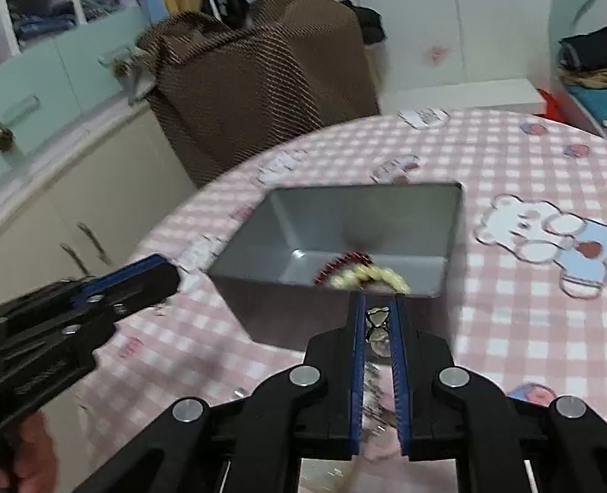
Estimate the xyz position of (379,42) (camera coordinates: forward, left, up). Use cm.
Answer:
(136.8, -28.8, 83.7)

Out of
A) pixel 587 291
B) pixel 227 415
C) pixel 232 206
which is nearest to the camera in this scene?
pixel 227 415

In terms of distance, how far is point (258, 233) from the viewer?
276mm

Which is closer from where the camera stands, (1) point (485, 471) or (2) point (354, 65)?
(1) point (485, 471)

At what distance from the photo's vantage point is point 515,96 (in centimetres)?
113.1

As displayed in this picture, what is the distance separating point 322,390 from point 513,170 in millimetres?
325

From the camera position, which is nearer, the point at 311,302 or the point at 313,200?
the point at 311,302

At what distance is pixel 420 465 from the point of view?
0.530 feet

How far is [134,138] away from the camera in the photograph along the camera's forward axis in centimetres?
93.6

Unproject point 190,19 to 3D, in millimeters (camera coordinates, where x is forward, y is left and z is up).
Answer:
(1048, 408, 727)

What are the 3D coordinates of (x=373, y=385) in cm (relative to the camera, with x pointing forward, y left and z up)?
(20.4, -3.8, -8.1)

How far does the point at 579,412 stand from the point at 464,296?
0.181 metres

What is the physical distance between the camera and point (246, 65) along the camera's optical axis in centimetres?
82.5

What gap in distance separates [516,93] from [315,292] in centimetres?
136.8

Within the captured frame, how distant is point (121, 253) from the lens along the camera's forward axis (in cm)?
90.6

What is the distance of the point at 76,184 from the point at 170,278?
0.770m

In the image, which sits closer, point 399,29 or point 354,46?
point 354,46

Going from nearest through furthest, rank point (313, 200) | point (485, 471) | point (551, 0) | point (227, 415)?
point (485, 471), point (227, 415), point (313, 200), point (551, 0)

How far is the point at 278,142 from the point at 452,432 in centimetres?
89.9

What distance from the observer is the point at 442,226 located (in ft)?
0.800

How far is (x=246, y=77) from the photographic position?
84.5 centimetres

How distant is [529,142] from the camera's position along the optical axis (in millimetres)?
342

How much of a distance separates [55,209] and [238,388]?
2.408 feet
